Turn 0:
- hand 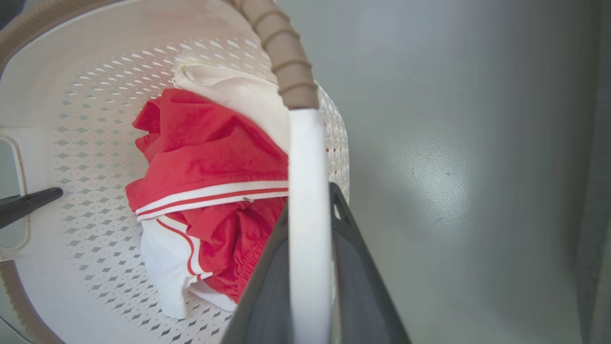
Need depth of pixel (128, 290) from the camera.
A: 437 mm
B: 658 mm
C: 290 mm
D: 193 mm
D: 193 mm
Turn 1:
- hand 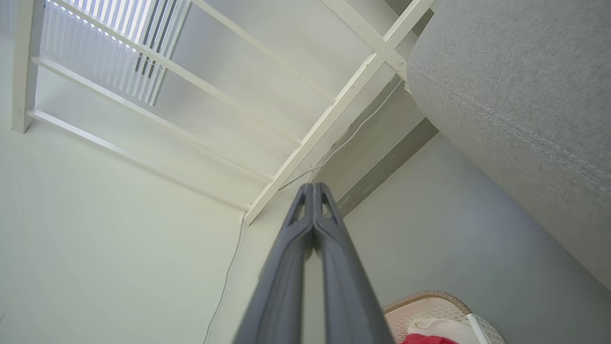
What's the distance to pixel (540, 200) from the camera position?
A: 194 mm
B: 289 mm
A: 194 mm
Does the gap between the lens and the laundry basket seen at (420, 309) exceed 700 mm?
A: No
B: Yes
A: No
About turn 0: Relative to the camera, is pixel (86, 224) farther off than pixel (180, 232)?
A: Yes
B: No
A: Yes
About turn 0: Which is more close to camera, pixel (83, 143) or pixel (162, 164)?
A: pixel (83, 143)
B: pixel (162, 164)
B: pixel (162, 164)
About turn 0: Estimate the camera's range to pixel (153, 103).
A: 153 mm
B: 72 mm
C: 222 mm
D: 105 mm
C: 222 mm
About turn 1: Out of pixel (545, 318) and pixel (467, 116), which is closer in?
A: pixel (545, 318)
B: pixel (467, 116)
B: pixel (467, 116)
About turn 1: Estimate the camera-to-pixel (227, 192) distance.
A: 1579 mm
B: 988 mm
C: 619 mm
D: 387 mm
B: 988 mm
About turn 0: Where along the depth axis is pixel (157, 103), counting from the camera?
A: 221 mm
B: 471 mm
A: 221 mm
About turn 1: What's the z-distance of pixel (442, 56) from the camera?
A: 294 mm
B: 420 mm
A: 294 mm
